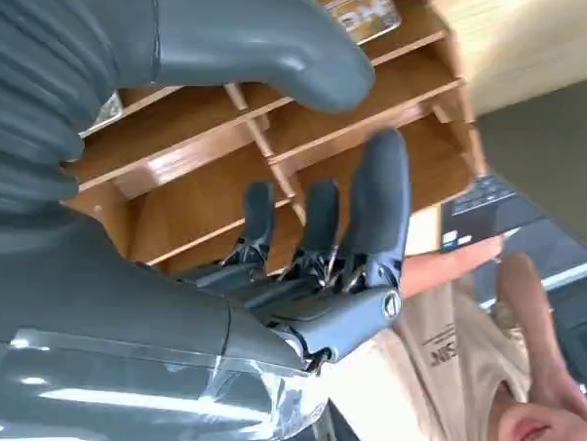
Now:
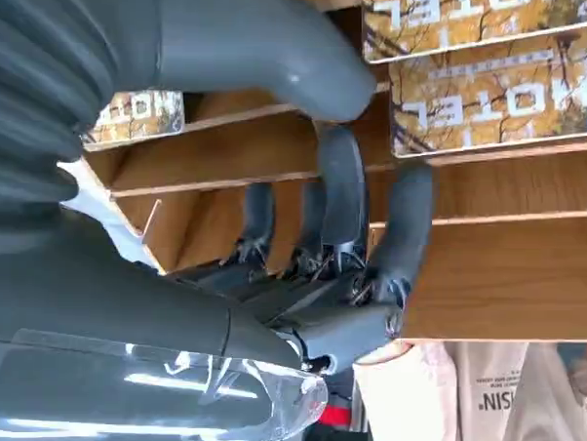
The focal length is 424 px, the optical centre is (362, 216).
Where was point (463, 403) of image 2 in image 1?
[419, 364]
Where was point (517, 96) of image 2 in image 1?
[343, 21]
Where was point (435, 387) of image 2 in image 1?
[388, 359]
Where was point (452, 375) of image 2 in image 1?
[401, 345]
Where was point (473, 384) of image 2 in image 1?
[420, 348]
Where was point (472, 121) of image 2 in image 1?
hidden
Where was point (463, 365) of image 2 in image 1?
[406, 334]
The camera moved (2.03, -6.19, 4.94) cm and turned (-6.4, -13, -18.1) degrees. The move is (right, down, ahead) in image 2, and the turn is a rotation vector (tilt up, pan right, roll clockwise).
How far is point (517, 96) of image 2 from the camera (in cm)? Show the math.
Same point in image 1: (343, 21)
Lens distortion: small
With the camera's turn undone = (343, 21) rotated by (6.4, 13, 18.1) degrees = (517, -27)
Disparity in y = -27 - 96 = -123 px
Pixels from centre = -27 - 216 = -243 px
Depth = (focal length * move down - pixels from centre * move ahead) / disparity = (424 * (-6.19) - (-243) * 4.94) / (-123) = (-2624.56 - (-1200.42)) / (-123) = -1424.14 / (-123) = 11.6 cm
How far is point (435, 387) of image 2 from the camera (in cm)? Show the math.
Same point in image 1: (388, 359)
Lens distortion: small
With the camera's turn undone = (388, 359) rotated by (6.4, 13, 18.1) degrees = (444, 328)
Disparity in y = 328 - 387 = -59 px
Pixels from centre = 328 - 216 = 112 px
Depth = (focal length * move down - pixels from centre * move ahead) / disparity = (424 * (-6.19) - 112 * 4.94) / (-59) = (-2624.56 - 553.28) / (-59) = -3177.84 / (-59) = 53.9 cm
